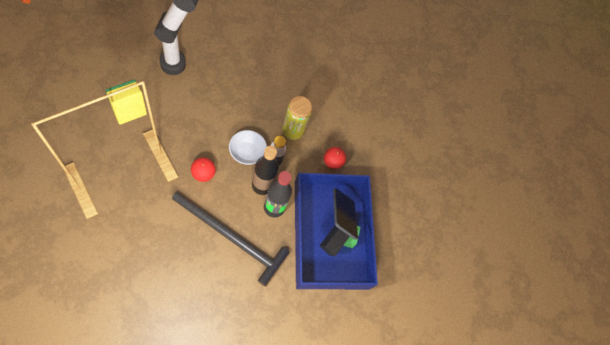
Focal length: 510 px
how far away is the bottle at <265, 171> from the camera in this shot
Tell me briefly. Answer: Around 1.3 metres.
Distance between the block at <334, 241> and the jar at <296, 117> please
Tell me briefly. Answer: Just about 0.3 metres.
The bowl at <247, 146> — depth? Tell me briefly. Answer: Maybe 1.5 metres.
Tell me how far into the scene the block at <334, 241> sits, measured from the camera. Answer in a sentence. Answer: The block at <334, 241> sits about 1.3 metres away.
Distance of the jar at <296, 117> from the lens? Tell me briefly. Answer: 1.4 metres or so.
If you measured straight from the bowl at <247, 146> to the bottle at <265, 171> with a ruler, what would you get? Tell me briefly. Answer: Straight line: 0.2 metres.
